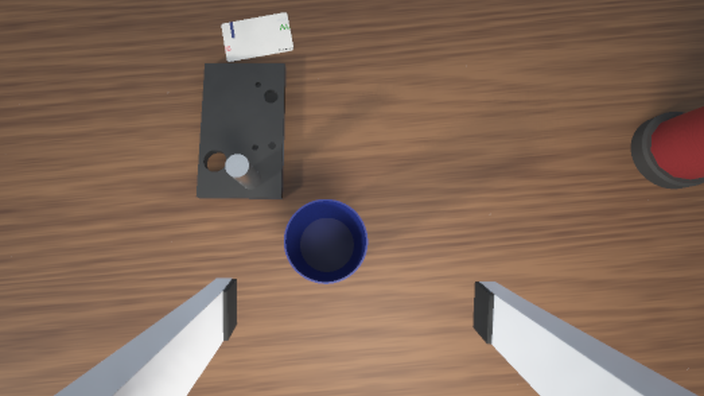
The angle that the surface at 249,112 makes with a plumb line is 90 degrees.
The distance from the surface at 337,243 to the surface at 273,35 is 27.5 cm.
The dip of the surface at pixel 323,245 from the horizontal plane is 0 degrees.
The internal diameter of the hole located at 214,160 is 2.7 cm.
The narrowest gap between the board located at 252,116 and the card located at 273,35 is 0.9 cm.
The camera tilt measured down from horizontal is 81 degrees.
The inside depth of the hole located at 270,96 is 0.8 cm.
